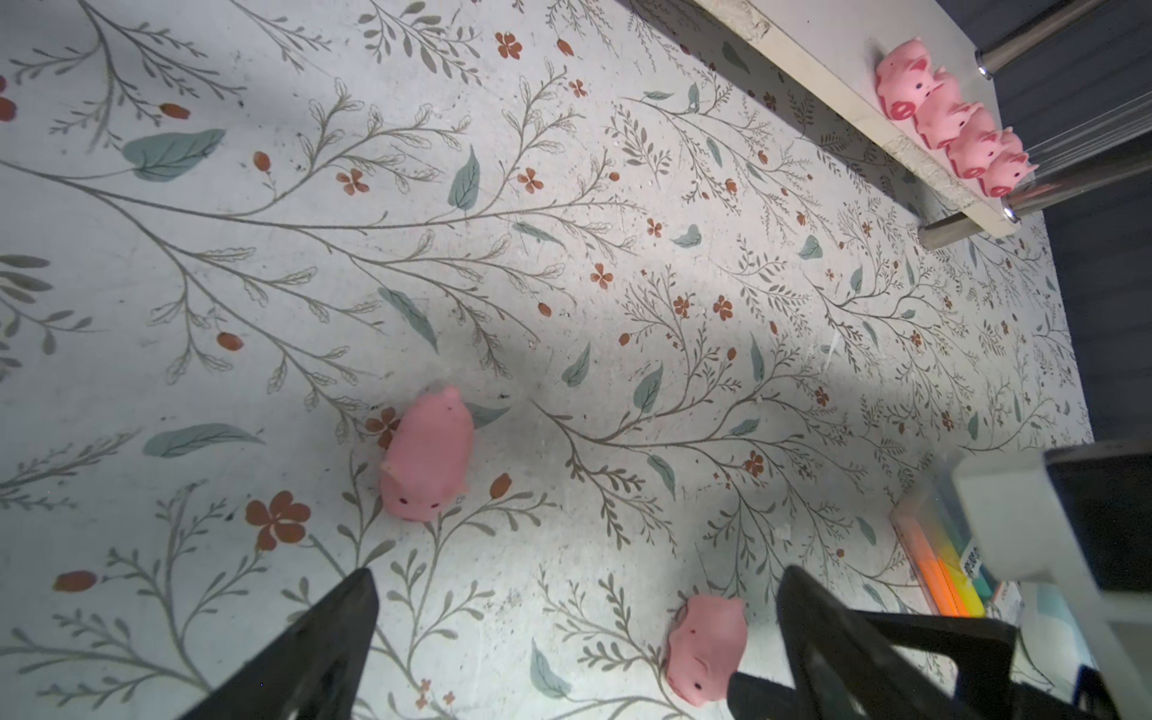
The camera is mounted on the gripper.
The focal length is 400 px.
The smooth pink pig at <906, 83> vs the metal post at <1010, 46>, which is nearer the lens?
The smooth pink pig
Longest visible extent of the smooth pink pig at <906, 83>?
Approx. 44 mm
